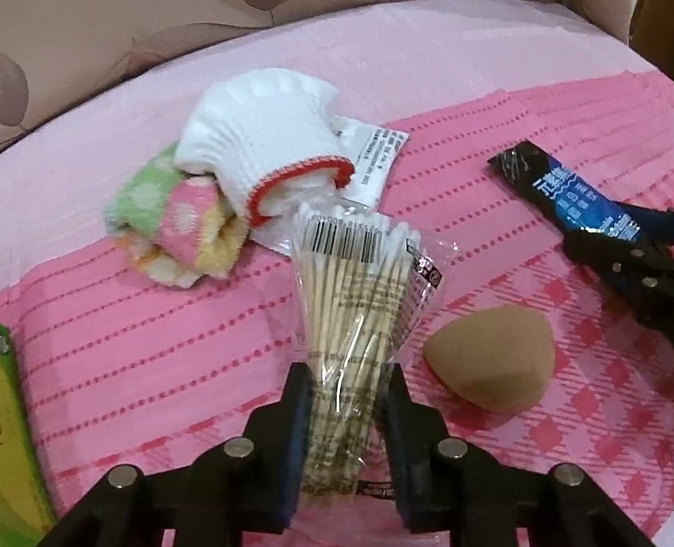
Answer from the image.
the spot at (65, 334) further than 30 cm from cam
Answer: No.
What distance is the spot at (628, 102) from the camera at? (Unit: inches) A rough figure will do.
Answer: 11 in.
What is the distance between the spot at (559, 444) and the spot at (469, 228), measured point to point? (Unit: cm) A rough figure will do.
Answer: 12 cm.
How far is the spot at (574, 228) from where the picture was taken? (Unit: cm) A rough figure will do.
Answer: 18 cm.
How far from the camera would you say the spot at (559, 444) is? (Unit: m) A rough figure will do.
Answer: 0.13 m.
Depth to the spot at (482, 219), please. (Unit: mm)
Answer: 201 mm.
